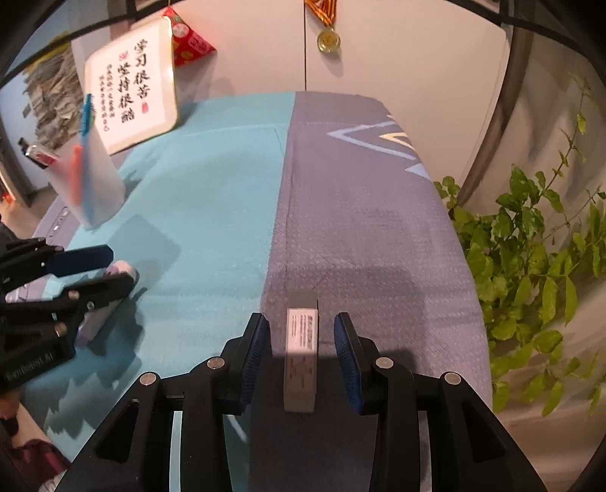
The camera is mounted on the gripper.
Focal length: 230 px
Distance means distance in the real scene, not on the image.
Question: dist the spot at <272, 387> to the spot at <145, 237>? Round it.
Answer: 16 centimeters

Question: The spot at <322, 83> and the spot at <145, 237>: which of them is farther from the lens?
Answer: The spot at <322, 83>

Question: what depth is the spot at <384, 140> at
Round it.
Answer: 25 centimeters

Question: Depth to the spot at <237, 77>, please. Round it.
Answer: 47 centimeters

